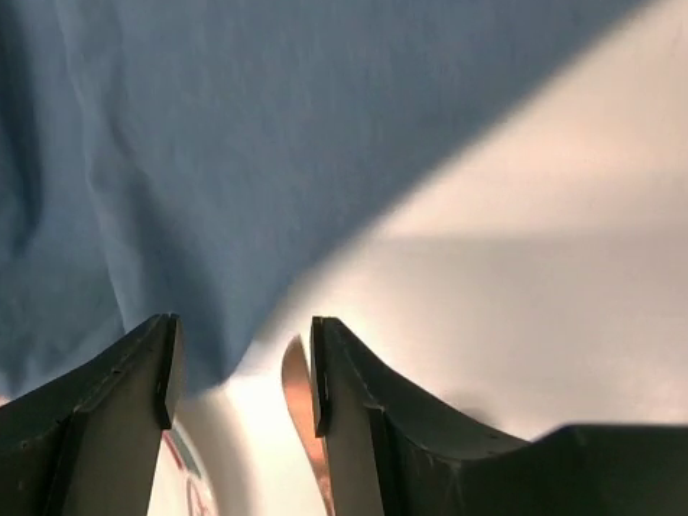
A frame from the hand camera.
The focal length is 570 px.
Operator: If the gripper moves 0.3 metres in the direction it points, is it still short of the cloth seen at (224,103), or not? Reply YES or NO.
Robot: NO.
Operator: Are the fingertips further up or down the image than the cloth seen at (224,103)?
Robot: Down.
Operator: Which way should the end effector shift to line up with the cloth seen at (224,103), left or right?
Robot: Left.
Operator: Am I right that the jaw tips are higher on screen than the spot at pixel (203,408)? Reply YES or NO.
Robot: YES.
